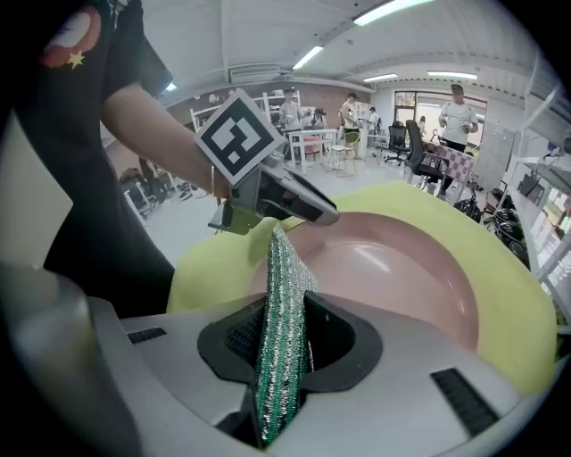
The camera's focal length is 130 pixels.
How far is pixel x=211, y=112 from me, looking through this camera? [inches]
104.1 inches

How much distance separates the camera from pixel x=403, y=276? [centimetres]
15.3 centimetres

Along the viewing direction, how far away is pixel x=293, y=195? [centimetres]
15.5 centimetres

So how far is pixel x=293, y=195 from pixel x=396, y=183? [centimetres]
39.8 centimetres

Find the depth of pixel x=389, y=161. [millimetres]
3143 millimetres

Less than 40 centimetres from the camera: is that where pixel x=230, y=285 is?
yep

